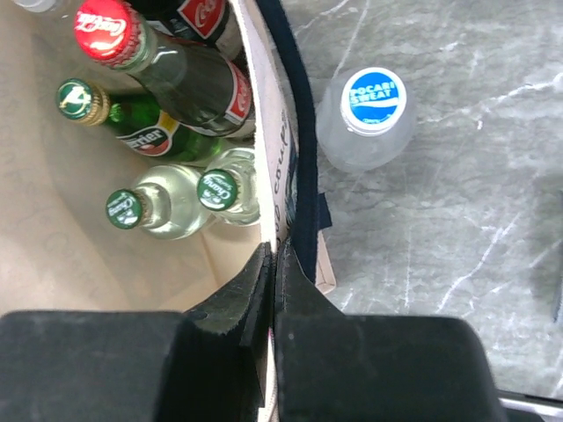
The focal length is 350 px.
Measure pixel (63, 299) to the navy strap at (303, 166), straight line. (Unit: millimeters)

Approx. 179 millimetres.

Can you tell how far the navy strap at (303, 166) is from the camera in millimeters?

Approx. 238 millimetres.

Is the distance from the camera to the Pocari Sweat bottle at (369, 115) greater than the distance to pixel (63, 299)? Reply YES or NO.

NO.

I want to know how far pixel (266, 112) is from the Pocari Sweat bottle at (369, 115). (Unit: millimeters)

Approx. 57 millimetres.

What's the distance from my viewpoint to pixel (129, 86) in millimeters?

Approx. 265 millimetres.

